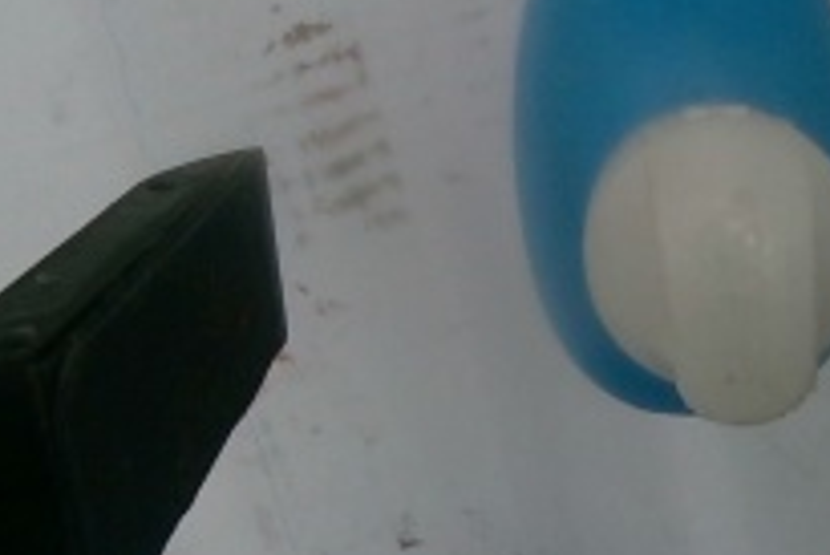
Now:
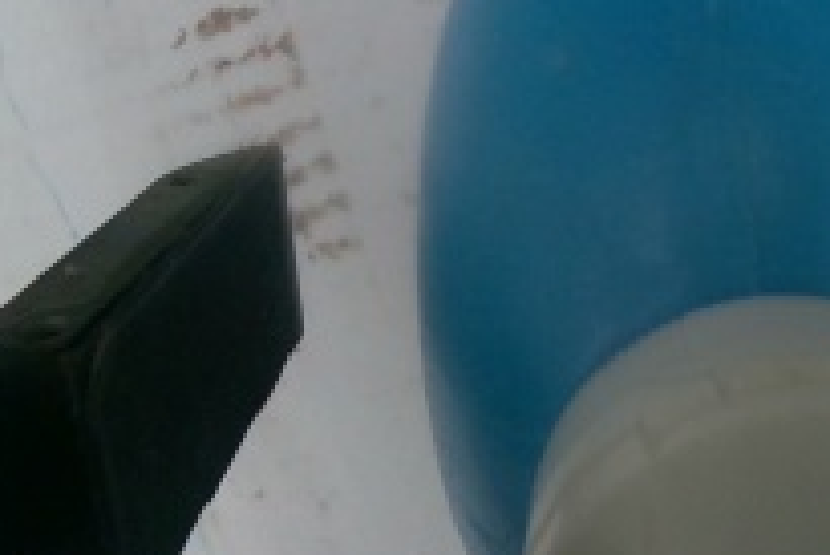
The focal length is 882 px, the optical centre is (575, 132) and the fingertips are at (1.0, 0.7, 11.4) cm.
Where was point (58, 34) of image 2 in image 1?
[171, 43]
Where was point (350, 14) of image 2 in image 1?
[406, 28]
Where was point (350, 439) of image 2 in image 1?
[395, 382]
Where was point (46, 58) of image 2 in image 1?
[160, 62]
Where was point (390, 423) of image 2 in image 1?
[430, 368]
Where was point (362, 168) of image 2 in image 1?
[412, 153]
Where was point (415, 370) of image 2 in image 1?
[451, 322]
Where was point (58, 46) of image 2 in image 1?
[170, 52]
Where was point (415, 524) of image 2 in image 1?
[447, 457]
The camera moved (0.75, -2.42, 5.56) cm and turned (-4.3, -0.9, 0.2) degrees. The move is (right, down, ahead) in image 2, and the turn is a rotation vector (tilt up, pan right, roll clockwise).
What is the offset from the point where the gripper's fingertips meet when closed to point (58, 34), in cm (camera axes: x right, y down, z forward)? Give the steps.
In image 1: (171, 43)
Lens distortion: small
Without the rotation = (171, 43) rotated by (4.3, 0.9, -0.2) degrees = (183, -22)
Shift in x = 183 - 58 = 125 px
Pixels from centre = 183 - 575 = -392 px
Depth = (focal length * move right - pixels from centre * move ahead) / shift = (882 * 0.75 - (-392) * 5.56) / 125 = (661.5 - (-2179.52)) / 125 = 2841.02 / 125 = 22.7 cm
Right of the camera = (x - centre x) * depth / focal length = (58 - 575) * 22.7 / 882 = -13.3 cm
Down from the camera = (y - centre y) * depth / focal length = (34 - 132) * 22.7 / 882 = -2.5 cm
From the fingertips = (right, down, depth) - fingertips = (-13.3, -2.5, 22.7) - (1.0, 0.7, 11.4) = (-14.3, -3.2, 11.3) cm
Between the fingers? no
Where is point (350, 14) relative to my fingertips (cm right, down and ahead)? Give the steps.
In image 1: (406, 28)
Lens distortion: small
Without the rotation = (406, 28) rotated by (4.3, 0.9, -0.2) degrees = (418, -39)
Shift in x = 418 - 350 = 68 px
Pixels from centre = 418 - 575 = -157 px
Depth = (focal length * move right - pixels from centre * move ahead) / shift = (882 * 0.75 - (-157) * 5.56) / 68 = (661.5 - (-872.92)) / 68 = 1534.42 / 68 = 22.6 cm
Right of the camera = (x - centre x) * depth / focal length = (350 - 575) * 22.6 / 882 = -5.8 cm
Down from the camera = (y - centre y) * depth / focal length = (14 - 132) * 22.6 / 882 = -3.0 cm
From the fingertips = (right, down, depth) - fingertips = (-5.8, -3.0, 22.6) - (1.0, 0.7, 11.4) = (-6.8, -3.7, 11.2) cm
Between the fingers? no
